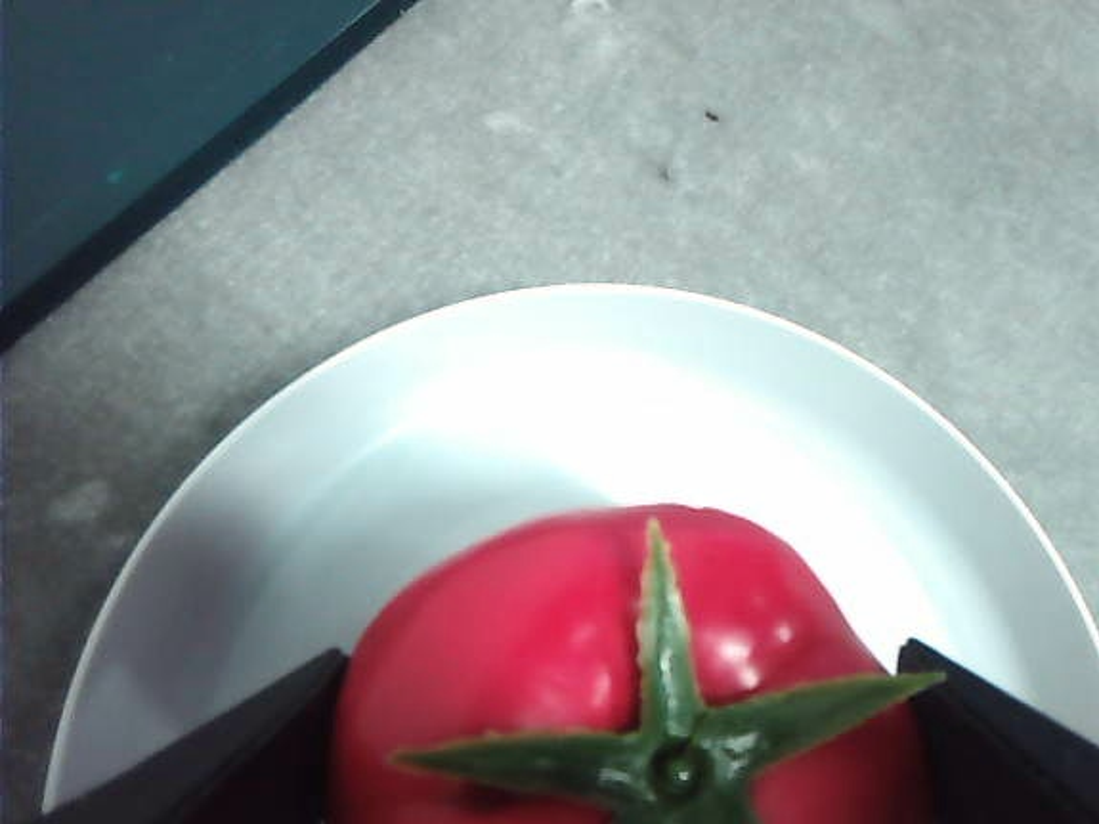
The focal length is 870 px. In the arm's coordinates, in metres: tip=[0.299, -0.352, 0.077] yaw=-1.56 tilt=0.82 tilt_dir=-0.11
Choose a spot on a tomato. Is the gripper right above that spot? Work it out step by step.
Tomato: pixel (631, 744)
Going straight down, the gripper lands at: (633, 668)
Offset right in the image ~ -0.003 m
Offset up in the image ~ -0.013 m
Image right, in the arm's axes = (cos(yaw), sin(yaw)) = (cos(-1.56), sin(-1.56)) = (0.011, -1.000)
Image up, in the arm's axes = (-sin(yaw), cos(yaw)) = (1.000, 0.011)
Move = offset right * image right + offset up * image up = -0.003 * (0.011, -1.000) + (-0.013) * (1.000, 0.011) = (-0.013, 0.003) m
Goal = tip + move = (0.299, -0.352) + (-0.013, 0.003) = (0.286, -0.349) m
Length of the move = sqrt((-0.013)**2 + 0.003**2) = 0.013 m
Lined up (within 0.02 m)? 0.013 < 0.02, so yes
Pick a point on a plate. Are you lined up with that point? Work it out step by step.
Plate: pixel (383, 440)
Going straight down, the gripper lands at: (633, 668)
Offset right in the image ~ -0.044 m
Offset up in the image ~ 0.051 m
Image right, in the arm's axes = (cos(yaw), sin(yaw)) = (cos(-1.56), sin(-1.56)) = (0.011, -1.000)
Image up, in the arm's axes = (-sin(yaw), cos(yaw)) = (1.000, 0.011)
Move = offset right * image right + offset up * image up = -0.044 * (0.011, -1.000) + 0.051 * (1.000, 0.011) = (0.051, 0.045) m
Goal = tip + move = (0.299, -0.352) + (0.051, 0.045) = (0.350, -0.307) m
Length of the move = sqrt(0.051**2 + 0.045**2) = 0.068 m
Lined up (within 0.02 m)? 0.068 >= 0.02, so no
